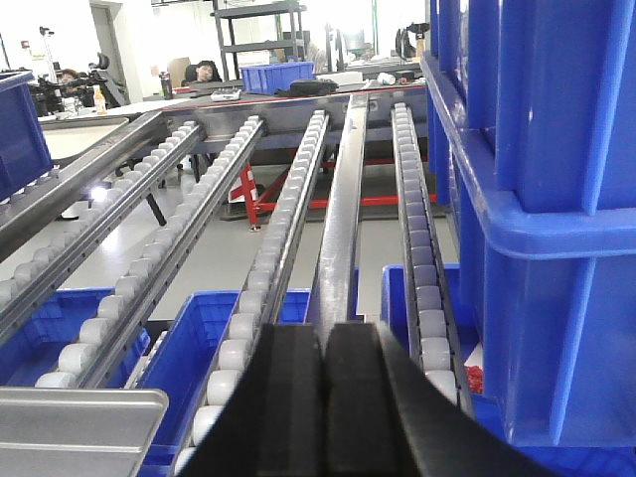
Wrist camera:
camera range to pixel <151, 413> (metres)	0.34
farthest of pixel <339, 180> and pixel <422, 353>	pixel <339, 180>
pixel <448, 358> camera range (metres)	0.39
range offset pixel <136, 421> behind pixel <554, 316> (metres)	0.08
distance camera to pixel <622, 235> (metres)	0.22
line length pixel <339, 180> to pixel <136, 421> (metres)	0.45
